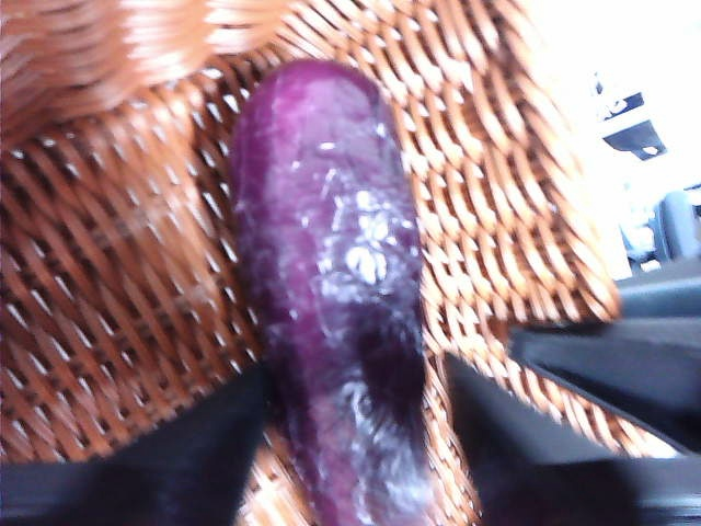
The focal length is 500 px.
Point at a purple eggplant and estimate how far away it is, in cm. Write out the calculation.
Position in the image: (330, 251)
Edge pixels: (251, 305), (418, 286)
Apparent span = √((418 - 251)² + (305 - 286)²) = 168 px
True span ≈ 3.5 cm
Distance = focal length × true span / apparent span = 500 × 3.5 / 168 = 10.4 cm
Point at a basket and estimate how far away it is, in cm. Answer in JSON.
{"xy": [127, 320], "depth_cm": 12.6}
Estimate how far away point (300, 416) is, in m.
0.096
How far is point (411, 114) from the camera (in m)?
0.144
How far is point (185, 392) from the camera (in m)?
0.129
